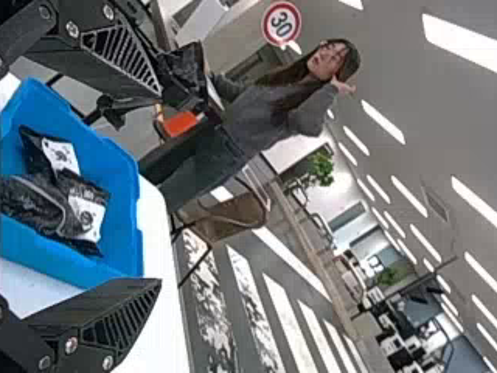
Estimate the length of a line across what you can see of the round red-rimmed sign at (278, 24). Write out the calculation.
Physical size ≈ 43.6 cm
Endpoints: (261, 24), (300, 24)
Size in pixels = 300 - 261 = 39 px
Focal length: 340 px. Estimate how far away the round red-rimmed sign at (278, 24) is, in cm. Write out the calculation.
Depth = focal length * physical size / size in pixels = 340 * 43.6 / 39 = 380.1 cm
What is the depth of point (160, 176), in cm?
146.8
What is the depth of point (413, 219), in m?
6.673
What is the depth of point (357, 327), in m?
6.301
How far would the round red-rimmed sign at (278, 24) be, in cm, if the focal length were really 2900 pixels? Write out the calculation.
Depth = focal length * physical size / size in pixels = 2900 * 43.6 / 39 = 3242.1 cm
